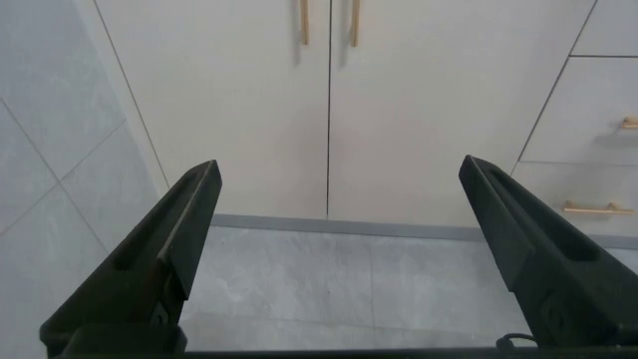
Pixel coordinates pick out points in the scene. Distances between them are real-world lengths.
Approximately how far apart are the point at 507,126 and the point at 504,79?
10.7cm

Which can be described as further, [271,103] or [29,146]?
[271,103]

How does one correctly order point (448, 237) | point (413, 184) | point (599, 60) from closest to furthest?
point (599, 60) → point (413, 184) → point (448, 237)

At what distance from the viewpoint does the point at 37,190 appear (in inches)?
20.33

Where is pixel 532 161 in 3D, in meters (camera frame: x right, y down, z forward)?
(0.476, -0.054, 0.720)

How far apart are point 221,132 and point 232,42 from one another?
20.4 centimetres

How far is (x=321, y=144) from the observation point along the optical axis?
730 mm

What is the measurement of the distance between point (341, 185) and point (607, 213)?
67.3 centimetres

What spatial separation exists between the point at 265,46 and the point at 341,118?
20.5 centimetres

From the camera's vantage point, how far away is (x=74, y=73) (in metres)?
0.569

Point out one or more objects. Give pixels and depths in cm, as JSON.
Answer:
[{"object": "double cupboard doors", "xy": [329, 90], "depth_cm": 64.1}]

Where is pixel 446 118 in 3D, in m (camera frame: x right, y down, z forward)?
(0.259, -0.137, 0.663)

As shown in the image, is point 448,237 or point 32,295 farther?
point 448,237

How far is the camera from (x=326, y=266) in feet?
3.046

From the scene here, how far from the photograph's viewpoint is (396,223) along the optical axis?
95.9 centimetres

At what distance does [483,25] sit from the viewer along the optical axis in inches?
21.25

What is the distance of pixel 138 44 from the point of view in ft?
1.977

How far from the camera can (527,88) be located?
607 mm
